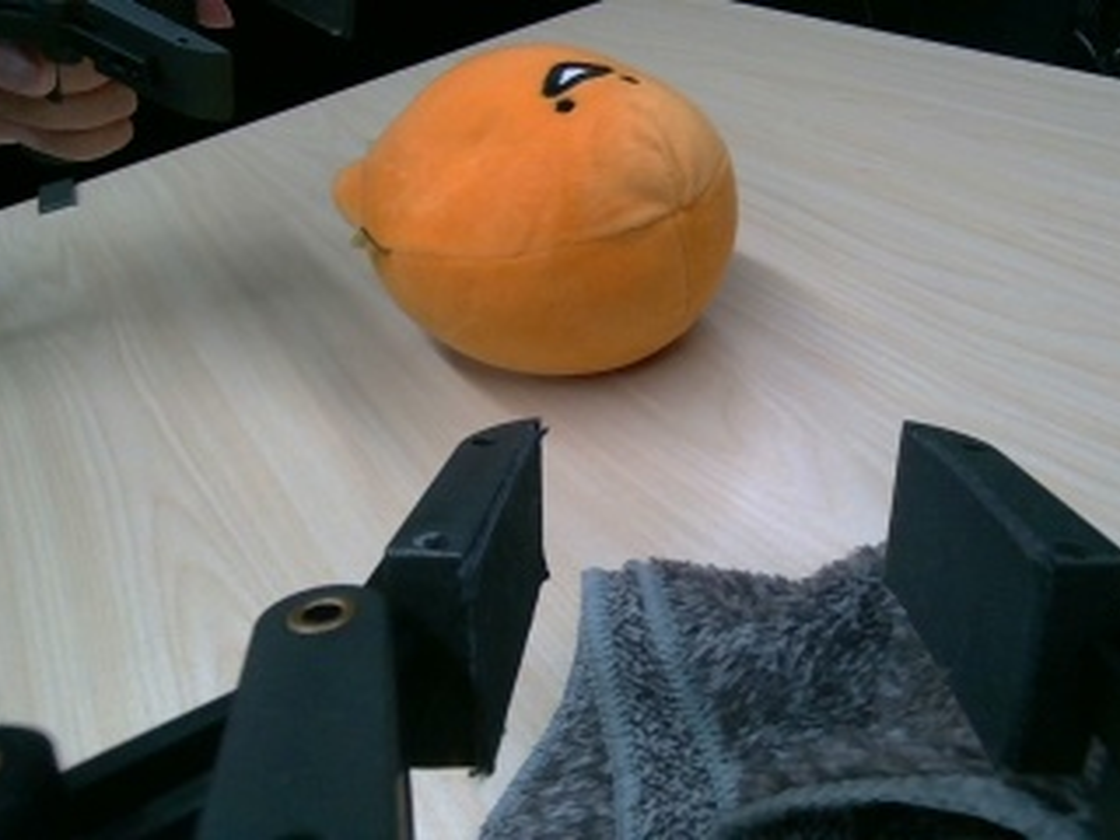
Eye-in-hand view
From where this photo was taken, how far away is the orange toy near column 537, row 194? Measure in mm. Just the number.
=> 226
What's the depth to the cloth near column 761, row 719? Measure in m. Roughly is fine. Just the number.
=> 0.15
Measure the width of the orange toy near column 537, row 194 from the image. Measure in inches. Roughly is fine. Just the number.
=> 5
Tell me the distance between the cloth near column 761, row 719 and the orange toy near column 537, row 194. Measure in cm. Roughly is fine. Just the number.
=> 16
